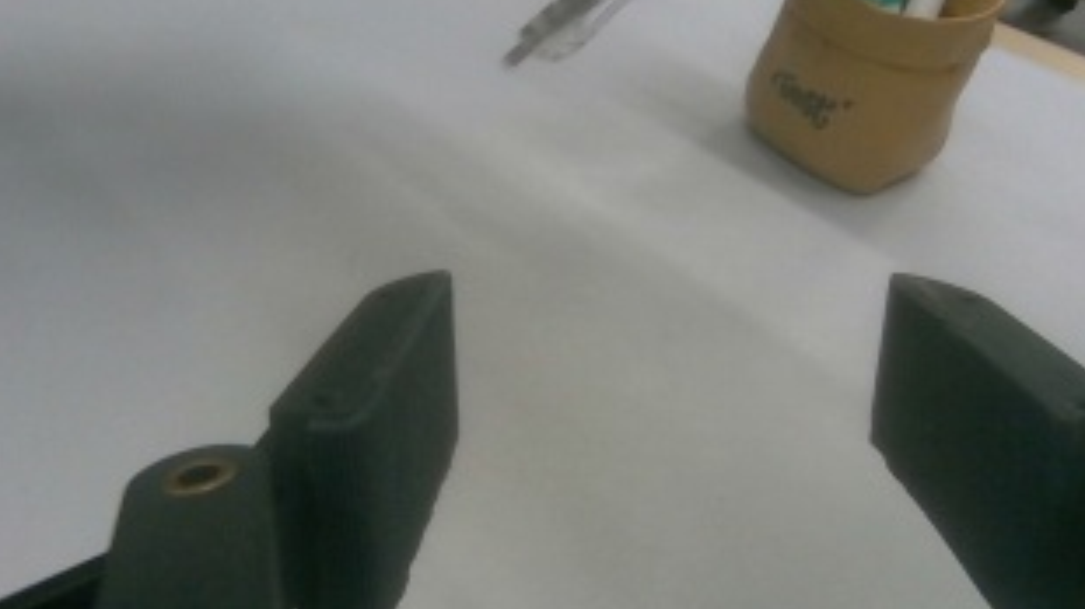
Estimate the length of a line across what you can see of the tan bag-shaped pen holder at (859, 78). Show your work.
Real size ≈ 7.2 cm
Opposite edges: (779, 25), (953, 98)
Apparent size = sqrt((953 - 779)^2 + (98 - 25)^2) = 189 px
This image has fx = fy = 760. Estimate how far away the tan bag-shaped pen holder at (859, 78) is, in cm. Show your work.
Depth = focal length * real size / apparent size = 760 * 7.2 / 189 = 29.0 cm
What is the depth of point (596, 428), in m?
0.217
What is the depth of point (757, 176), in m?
0.317
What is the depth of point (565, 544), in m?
0.190
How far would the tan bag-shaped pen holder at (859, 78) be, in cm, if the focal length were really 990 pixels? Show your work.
Depth = focal length * real size / apparent size = 990 * 7.2 / 189 = 37.7 cm
